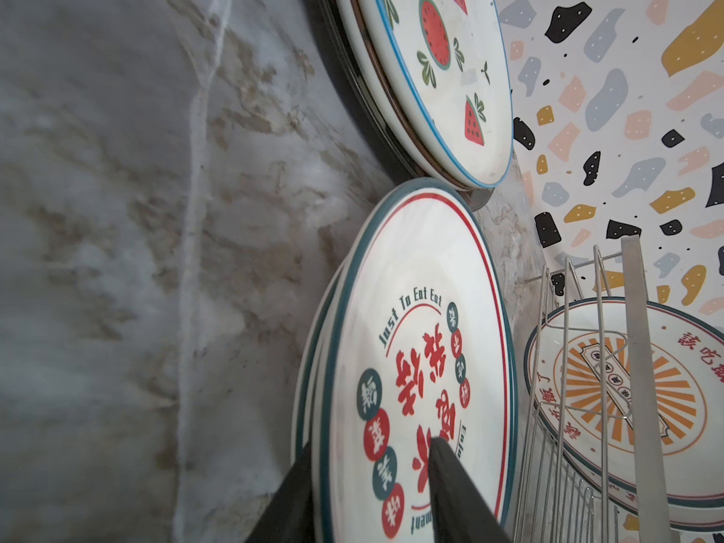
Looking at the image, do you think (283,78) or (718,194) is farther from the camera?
(718,194)

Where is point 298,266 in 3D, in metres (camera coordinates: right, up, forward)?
(-0.029, 0.002, 0.141)

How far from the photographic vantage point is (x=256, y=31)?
0.143 metres

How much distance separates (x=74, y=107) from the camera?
0.095 m

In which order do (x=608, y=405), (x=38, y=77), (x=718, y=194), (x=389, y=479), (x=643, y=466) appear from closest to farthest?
(x=38, y=77) < (x=389, y=479) < (x=643, y=466) < (x=608, y=405) < (x=718, y=194)

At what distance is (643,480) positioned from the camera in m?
0.172

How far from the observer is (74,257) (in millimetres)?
90

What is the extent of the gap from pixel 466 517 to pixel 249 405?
0.284 feet

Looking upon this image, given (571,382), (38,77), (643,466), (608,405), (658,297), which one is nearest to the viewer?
(38,77)

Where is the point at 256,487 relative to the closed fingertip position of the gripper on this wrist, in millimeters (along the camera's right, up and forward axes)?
(-44, -22, 23)

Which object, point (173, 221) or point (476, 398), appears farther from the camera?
point (476, 398)

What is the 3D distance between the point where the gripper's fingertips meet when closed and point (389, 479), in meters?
0.052

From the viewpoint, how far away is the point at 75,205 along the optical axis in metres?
0.092

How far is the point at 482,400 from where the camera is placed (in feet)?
0.679

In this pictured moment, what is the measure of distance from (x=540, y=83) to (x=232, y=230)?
17.67 inches

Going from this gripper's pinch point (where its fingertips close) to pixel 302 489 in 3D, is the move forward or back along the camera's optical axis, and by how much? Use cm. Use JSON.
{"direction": "back", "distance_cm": 2.0}

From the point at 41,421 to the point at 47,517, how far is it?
23mm

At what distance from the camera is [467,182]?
186 mm

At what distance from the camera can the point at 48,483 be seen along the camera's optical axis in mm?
80

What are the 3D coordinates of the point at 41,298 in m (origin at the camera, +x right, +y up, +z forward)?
(-0.085, -0.007, 0.084)

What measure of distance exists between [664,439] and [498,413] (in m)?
0.154

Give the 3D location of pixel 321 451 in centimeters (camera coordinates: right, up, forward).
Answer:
(-1.1, -4.5, 7.9)

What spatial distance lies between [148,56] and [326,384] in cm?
12.0

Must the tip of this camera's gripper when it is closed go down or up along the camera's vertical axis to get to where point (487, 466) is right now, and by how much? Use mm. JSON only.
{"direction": "down", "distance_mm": 66}

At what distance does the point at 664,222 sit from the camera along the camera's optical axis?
0.400 metres

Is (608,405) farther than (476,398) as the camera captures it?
Yes

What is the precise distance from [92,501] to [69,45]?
4.81 inches
